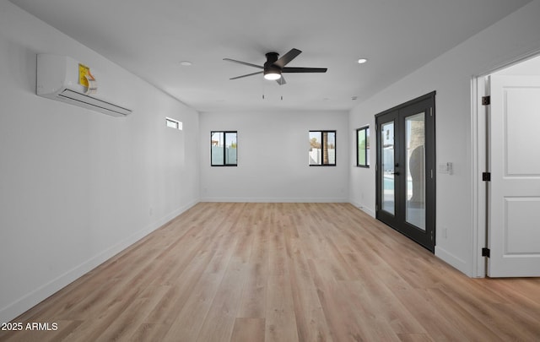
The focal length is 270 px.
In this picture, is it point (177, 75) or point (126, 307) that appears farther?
point (177, 75)

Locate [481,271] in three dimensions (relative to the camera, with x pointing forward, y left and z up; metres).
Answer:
(2.88, -2.29, -1.09)

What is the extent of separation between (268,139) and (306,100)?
6.33ft

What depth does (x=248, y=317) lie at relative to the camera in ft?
7.07

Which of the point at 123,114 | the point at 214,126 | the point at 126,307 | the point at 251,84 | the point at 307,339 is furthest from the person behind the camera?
the point at 214,126

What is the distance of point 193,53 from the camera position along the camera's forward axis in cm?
337

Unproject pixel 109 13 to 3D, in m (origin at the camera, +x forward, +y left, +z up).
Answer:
(2.42, 1.46, 1.43)

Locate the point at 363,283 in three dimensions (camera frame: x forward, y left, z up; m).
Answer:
(2.75, -0.96, -1.16)

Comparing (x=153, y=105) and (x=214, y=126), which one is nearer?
(x=153, y=105)

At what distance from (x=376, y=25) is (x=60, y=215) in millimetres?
3728

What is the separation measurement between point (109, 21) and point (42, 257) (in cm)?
230

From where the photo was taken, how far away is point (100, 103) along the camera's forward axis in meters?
3.11

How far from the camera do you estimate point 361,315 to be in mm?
2182

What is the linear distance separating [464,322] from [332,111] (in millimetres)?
6322

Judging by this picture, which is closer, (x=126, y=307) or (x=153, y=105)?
(x=126, y=307)

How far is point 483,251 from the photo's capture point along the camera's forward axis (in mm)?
2895

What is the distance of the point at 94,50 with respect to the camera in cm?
323

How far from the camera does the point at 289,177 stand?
25.7 feet

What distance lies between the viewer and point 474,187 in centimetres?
290

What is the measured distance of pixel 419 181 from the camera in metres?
4.05

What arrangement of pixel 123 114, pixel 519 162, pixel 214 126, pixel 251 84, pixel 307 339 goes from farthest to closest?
pixel 214 126, pixel 251 84, pixel 123 114, pixel 519 162, pixel 307 339

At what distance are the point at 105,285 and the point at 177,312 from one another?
1.05m

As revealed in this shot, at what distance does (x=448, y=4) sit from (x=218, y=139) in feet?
21.1
